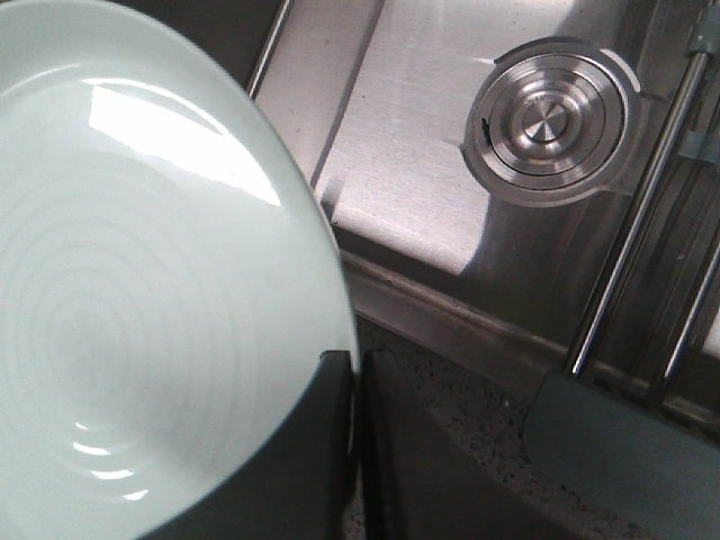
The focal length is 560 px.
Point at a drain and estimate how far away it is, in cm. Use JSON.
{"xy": [548, 115], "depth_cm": 42.3}
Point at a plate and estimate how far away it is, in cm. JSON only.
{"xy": [173, 297], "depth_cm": 14.8}
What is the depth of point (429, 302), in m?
0.442
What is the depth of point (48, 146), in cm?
16.0
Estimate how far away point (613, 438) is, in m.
0.207
